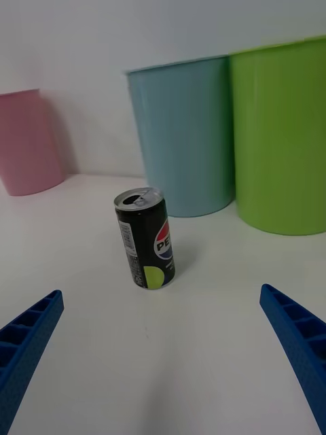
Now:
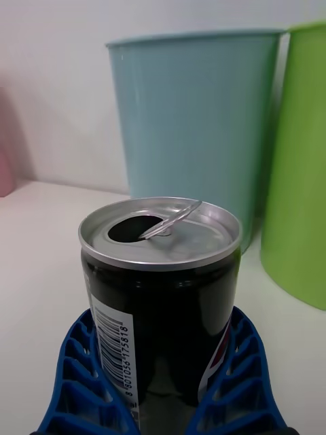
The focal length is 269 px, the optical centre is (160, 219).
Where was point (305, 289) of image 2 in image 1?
[258, 221]
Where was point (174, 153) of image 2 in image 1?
[167, 136]
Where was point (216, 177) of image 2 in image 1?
[195, 150]
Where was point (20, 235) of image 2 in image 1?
[70, 206]
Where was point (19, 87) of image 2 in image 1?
[67, 103]
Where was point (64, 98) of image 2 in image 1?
[99, 109]
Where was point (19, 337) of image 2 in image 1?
[74, 253]
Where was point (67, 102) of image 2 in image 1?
[101, 111]
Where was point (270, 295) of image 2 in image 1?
[237, 229]
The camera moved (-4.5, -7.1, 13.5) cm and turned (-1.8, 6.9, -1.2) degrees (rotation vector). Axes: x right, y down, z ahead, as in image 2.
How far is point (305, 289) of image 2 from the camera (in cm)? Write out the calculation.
In image 1: (258, 221)
Lens distortion: small
Without the rotation = (258, 221) rotated by (1.8, -6.9, 1.2) degrees = (223, 214)
Shift in x = 223 − 305 = -82 px
Pixels from centre = 223 − 160 = 63 px
Depth = (focal length × move right − pixels from centre × move ahead) / shift = (269 × (-4.5) − 63 × 13.5) / (-82) = (-1210.5 − 850.5) / (-82) = -2061 / (-82) = 25.1 cm
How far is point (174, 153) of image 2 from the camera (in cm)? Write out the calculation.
In image 1: (167, 136)
Lens distortion: small
Without the rotation = (167, 136) rotated by (1.8, -6.9, 1.2) degrees = (136, 126)
Shift in x = 136 − 174 = -38 px
Pixels from centre = 136 − 160 = -24 px
Depth = (focal length × move right − pixels from centre × move ahead) / shift = (269 × (-4.5) − (-24) × 13.5) / (-38) = (-1210.5 − (-324)) / (-38) = -886.5 / (-38) = 23.3 cm
